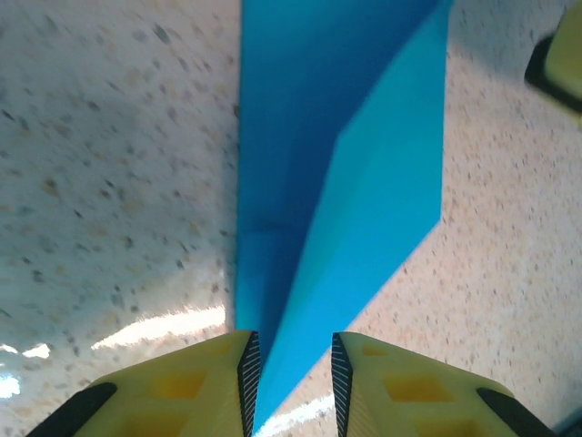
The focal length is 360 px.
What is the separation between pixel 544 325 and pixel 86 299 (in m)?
0.297

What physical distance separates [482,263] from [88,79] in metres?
0.206

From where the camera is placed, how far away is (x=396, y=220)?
0.159 meters

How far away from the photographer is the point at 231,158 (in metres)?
0.117

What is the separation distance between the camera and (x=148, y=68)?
0.100 meters

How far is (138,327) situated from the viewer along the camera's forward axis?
4.41 inches

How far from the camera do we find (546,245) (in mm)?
236

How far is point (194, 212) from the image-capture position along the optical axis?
4.49 inches

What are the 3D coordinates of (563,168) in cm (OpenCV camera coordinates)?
(17.8, -3.2, 22.9)

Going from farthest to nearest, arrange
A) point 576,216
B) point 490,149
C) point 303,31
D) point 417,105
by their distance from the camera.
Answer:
point 576,216, point 490,149, point 417,105, point 303,31

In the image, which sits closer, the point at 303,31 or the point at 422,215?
the point at 303,31

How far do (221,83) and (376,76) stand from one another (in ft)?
0.209

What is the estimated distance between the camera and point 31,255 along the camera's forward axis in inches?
3.71

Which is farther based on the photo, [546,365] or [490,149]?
[546,365]

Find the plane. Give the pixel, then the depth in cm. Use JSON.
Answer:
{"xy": [364, 182], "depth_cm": 14.5}

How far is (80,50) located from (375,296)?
14.2 centimetres

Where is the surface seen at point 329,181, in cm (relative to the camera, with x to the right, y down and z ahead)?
(1.5, -1.4, 13.7)

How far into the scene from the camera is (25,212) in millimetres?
92
